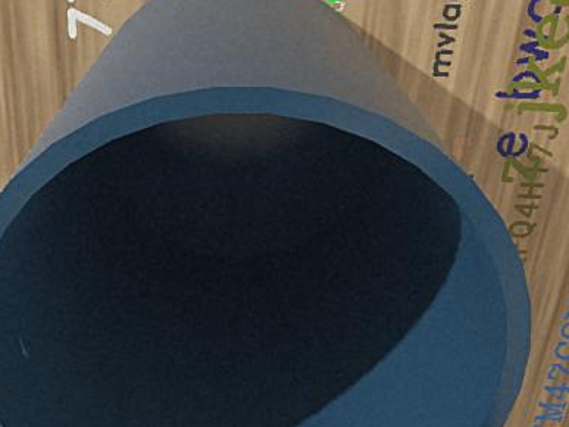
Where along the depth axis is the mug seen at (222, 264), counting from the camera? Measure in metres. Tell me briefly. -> Roughly 0.184 meters from the viewpoint.
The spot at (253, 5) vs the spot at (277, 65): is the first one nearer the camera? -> no
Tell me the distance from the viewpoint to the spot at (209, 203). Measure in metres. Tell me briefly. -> Around 0.181 meters.
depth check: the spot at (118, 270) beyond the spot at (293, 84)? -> yes
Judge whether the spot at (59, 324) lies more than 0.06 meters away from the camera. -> yes
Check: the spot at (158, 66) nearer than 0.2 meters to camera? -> yes
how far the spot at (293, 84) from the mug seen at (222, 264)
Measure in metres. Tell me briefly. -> 0.110 meters
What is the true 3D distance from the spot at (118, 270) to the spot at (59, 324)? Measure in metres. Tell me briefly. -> Somewhere around 0.034 meters.
